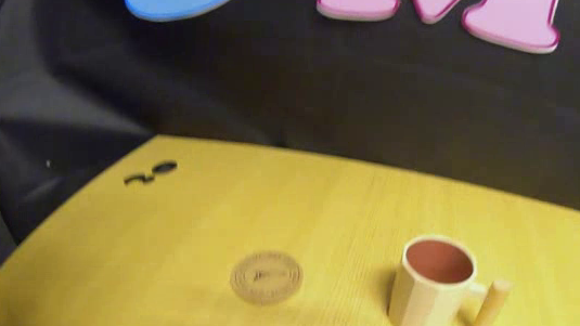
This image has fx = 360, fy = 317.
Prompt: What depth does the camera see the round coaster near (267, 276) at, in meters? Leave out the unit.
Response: 0.405

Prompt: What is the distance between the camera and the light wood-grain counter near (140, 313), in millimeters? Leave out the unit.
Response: 350

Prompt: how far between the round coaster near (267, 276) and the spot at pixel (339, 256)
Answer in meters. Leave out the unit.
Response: 0.102

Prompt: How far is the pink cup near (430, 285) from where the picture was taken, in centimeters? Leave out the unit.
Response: 26.5

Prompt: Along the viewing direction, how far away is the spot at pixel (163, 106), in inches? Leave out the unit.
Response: 28.3

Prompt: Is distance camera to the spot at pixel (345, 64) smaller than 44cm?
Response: nope

